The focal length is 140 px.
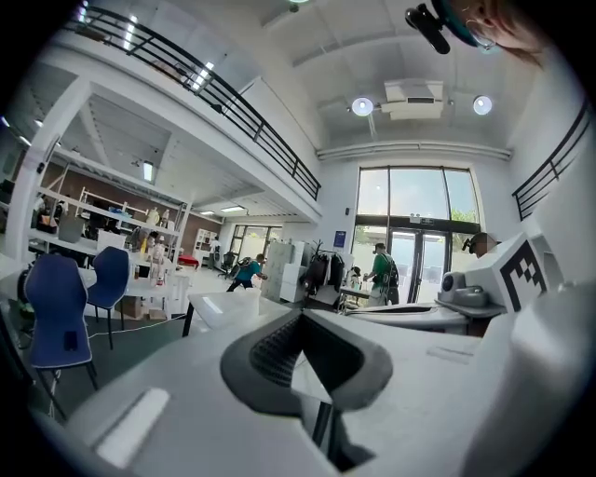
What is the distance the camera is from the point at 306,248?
12.956 ft

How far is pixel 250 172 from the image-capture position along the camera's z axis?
2.120 meters

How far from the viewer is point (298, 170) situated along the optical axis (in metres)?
3.568

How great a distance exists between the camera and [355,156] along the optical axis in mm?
4047

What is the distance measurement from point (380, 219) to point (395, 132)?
274.6 centimetres

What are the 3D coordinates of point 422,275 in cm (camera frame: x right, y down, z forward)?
(294.4, 82.7, 272.7)

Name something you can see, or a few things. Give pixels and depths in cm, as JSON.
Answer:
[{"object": "table", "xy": [209, 306], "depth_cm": 80.5}]

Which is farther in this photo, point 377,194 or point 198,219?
point 198,219

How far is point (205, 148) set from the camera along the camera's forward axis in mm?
1538

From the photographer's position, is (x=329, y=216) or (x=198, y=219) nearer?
(x=329, y=216)

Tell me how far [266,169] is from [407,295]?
4.180 metres

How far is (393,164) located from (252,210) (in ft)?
16.210

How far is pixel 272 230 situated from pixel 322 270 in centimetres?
310.7

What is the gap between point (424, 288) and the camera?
2.631 meters

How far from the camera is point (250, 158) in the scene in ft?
6.738

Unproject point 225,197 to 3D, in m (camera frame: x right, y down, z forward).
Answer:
(-2.161, -1.256, 3.742)

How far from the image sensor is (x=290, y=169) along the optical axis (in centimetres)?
333.5

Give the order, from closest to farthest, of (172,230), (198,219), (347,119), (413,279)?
(172,230) < (413,279) < (347,119) < (198,219)
